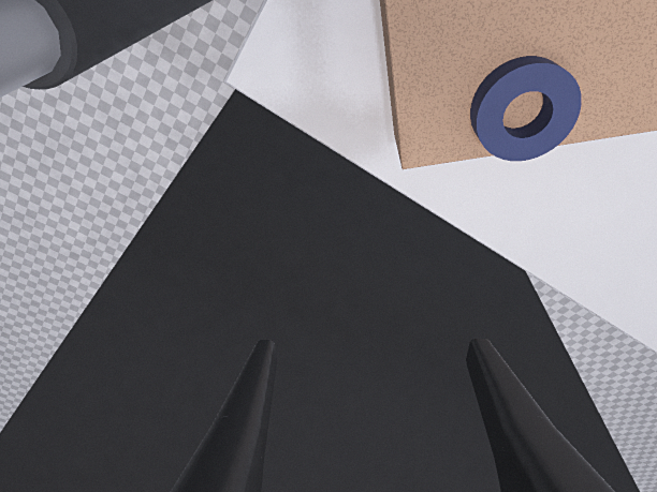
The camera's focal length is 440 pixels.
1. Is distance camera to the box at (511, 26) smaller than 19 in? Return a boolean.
true
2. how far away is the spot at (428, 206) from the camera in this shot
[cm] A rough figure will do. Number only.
44
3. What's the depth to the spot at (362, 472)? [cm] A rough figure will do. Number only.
43
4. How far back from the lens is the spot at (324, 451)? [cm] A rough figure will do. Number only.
42
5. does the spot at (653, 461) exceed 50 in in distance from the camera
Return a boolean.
true
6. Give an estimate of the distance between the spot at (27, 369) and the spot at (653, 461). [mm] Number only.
2902
